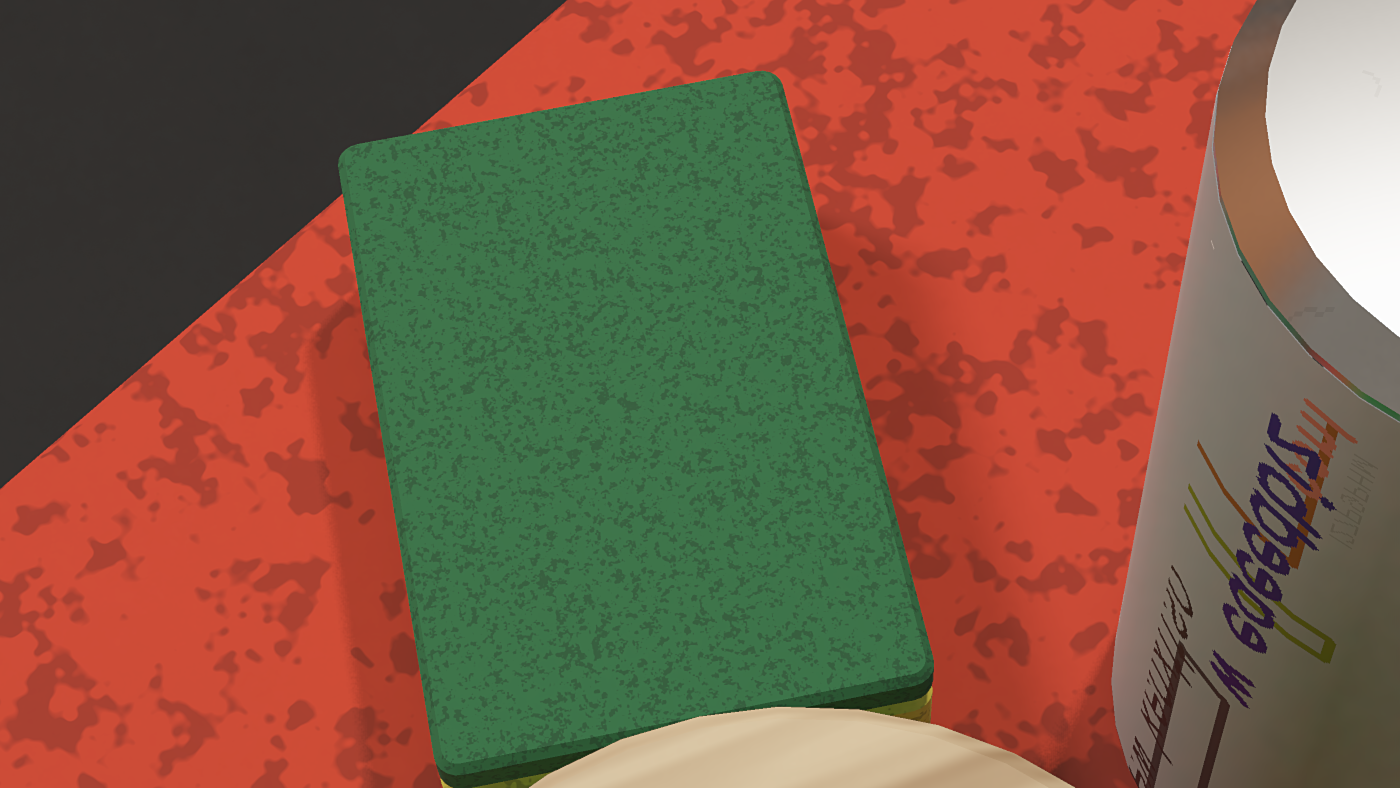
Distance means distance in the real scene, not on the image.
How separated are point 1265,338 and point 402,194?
5.68 inches

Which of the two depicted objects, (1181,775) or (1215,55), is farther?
(1215,55)

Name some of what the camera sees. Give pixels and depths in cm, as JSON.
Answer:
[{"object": "sponge", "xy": [624, 429], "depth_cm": 34.9}]

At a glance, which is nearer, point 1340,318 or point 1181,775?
point 1340,318

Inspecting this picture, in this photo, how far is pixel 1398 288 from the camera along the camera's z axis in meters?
0.245

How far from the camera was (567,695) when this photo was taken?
0.331 meters

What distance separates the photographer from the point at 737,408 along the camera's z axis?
350 mm

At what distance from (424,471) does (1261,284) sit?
12.7 centimetres

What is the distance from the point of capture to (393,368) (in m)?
0.355

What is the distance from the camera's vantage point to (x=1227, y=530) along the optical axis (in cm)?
28.3

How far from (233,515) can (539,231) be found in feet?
0.184

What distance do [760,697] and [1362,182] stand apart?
0.353 feet

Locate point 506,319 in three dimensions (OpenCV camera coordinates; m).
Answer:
(-0.024, -0.009, 0.357)

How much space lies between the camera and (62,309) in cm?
135.6

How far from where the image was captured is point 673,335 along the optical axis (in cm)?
35.5

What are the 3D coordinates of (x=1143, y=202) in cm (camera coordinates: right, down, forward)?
(6.0, -2.6, 39.7)

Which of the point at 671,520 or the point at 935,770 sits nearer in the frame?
the point at 935,770

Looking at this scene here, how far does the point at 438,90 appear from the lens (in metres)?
1.412
